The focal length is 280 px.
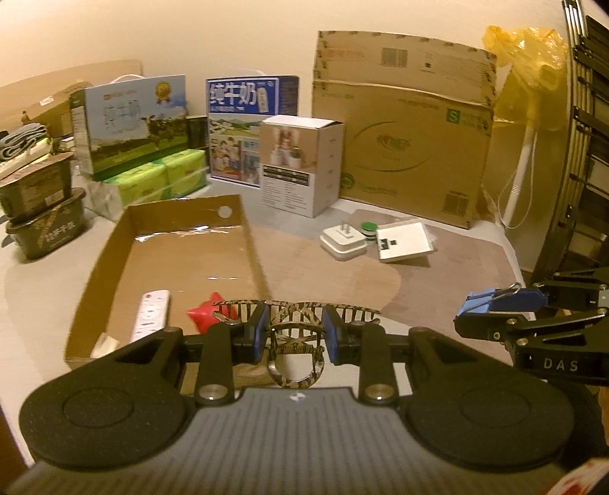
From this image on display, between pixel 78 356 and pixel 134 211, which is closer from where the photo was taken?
pixel 78 356

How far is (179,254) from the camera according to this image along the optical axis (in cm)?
43.0

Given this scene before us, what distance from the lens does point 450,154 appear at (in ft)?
1.638

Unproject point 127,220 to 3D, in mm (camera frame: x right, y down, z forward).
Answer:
(-293, -35, 429)

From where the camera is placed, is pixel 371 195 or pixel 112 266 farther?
pixel 371 195

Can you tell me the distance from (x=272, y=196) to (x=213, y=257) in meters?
0.213

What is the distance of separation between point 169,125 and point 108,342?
538mm

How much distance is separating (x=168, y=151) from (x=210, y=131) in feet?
0.422

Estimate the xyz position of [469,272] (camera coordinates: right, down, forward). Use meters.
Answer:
(0.296, 0.054, 0.423)

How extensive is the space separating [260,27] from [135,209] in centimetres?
113.7

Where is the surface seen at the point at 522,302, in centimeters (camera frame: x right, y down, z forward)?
(17.1, 4.7, 16.2)

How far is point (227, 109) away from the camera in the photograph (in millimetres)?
629

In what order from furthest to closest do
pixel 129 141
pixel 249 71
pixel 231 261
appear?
pixel 249 71
pixel 129 141
pixel 231 261

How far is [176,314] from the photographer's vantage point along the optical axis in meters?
0.322

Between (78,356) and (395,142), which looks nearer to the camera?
(78,356)

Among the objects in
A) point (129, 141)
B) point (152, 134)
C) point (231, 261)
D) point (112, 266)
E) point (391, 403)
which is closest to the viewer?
point (391, 403)

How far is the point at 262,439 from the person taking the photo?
0.046m

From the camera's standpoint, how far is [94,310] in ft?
0.854

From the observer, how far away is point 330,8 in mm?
877

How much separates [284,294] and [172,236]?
0.244 metres

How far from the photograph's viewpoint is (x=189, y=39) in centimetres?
122.2

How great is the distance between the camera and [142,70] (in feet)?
4.739

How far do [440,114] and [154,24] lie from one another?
1.783 m
